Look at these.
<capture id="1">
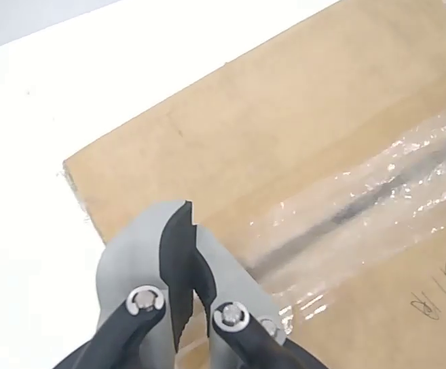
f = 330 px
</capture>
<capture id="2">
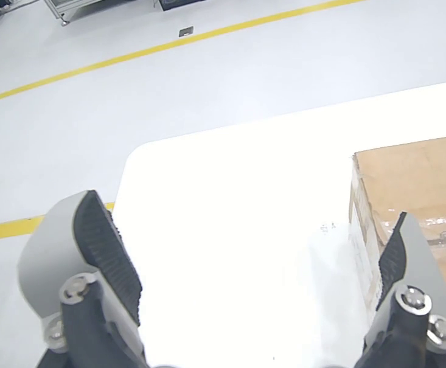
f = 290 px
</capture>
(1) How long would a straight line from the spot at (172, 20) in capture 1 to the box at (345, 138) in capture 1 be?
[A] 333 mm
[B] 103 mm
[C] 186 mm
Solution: [A] 333 mm
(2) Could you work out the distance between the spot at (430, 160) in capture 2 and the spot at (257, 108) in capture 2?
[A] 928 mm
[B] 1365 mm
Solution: [B] 1365 mm
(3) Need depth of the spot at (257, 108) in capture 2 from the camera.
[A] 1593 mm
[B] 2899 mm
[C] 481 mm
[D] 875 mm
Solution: [A] 1593 mm
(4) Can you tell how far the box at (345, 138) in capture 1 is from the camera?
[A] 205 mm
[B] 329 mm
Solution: [A] 205 mm
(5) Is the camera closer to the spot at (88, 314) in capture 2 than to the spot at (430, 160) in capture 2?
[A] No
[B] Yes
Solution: [B] Yes
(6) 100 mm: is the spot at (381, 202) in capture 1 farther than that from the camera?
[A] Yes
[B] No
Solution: [A] Yes
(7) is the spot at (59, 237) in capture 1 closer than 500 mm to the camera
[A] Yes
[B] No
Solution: [A] Yes
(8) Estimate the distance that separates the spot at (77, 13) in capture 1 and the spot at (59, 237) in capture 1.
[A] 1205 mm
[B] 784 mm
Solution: [A] 1205 mm
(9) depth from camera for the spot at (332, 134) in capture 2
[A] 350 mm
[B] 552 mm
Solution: [B] 552 mm
